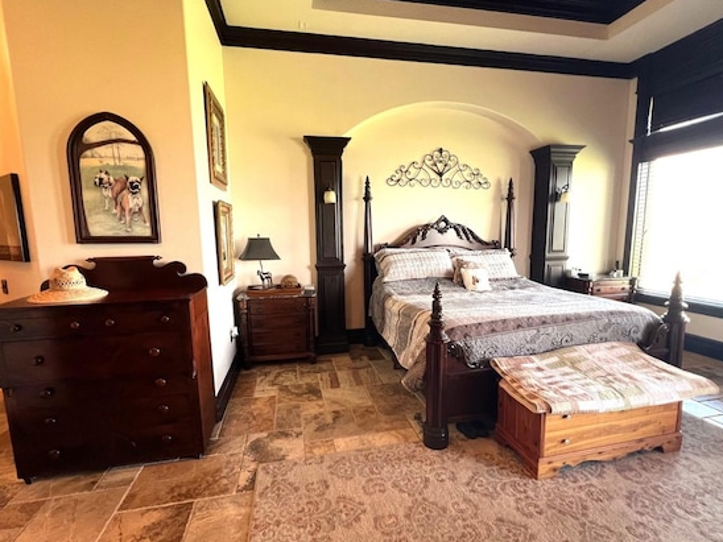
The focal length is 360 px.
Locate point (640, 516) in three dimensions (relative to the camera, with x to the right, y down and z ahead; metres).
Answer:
(1.32, 1.16, 1.68)

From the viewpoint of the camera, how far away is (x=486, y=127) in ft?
14.3

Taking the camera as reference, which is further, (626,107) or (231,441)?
(626,107)

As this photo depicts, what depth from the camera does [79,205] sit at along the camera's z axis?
2.22 m

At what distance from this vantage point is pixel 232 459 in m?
2.16

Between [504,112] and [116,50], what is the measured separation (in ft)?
12.1

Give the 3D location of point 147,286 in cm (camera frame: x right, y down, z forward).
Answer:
(-135, 10, 231)

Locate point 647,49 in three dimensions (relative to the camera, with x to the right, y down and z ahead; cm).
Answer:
(311, -241, 405)

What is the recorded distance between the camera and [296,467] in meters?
2.07

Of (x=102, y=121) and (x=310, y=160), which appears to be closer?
(x=102, y=121)

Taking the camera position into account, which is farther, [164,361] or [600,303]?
[600,303]

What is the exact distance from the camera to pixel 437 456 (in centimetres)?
216

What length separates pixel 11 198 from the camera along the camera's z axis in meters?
2.26

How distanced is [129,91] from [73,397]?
180cm

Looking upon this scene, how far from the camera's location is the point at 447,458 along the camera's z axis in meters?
2.15

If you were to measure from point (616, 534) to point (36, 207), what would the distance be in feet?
11.5

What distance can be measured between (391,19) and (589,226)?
3.37 meters

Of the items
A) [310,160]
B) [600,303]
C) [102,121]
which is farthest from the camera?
[310,160]

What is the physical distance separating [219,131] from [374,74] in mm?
1735

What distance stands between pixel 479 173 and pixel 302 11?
2483 mm

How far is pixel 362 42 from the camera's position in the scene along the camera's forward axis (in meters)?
3.75

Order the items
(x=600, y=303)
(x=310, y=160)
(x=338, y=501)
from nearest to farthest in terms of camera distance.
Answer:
(x=338, y=501), (x=600, y=303), (x=310, y=160)

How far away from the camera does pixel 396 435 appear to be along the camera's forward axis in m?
2.39
